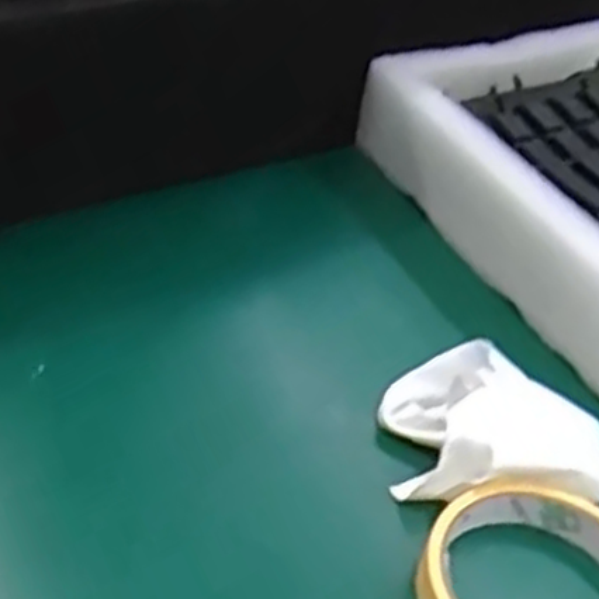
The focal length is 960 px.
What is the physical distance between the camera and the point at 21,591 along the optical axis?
0.346 m

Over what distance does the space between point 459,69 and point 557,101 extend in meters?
0.057

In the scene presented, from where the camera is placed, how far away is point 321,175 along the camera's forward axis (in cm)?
56.1

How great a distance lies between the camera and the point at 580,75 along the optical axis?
597mm

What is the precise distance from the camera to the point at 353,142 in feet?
1.941

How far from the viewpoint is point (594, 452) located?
413 millimetres

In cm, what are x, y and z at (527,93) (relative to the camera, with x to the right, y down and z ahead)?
(12.7, -11.7, 57.0)

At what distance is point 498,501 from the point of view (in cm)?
40.2

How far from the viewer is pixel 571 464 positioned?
1.317 ft

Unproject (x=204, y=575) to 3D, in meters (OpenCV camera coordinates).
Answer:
(-0.037, 0.106, 0.366)

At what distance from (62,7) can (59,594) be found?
0.829 ft

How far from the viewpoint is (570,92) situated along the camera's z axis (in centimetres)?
57.8

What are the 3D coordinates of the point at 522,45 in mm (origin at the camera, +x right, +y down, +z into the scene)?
(131, -152, 600)

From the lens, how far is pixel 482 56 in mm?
585
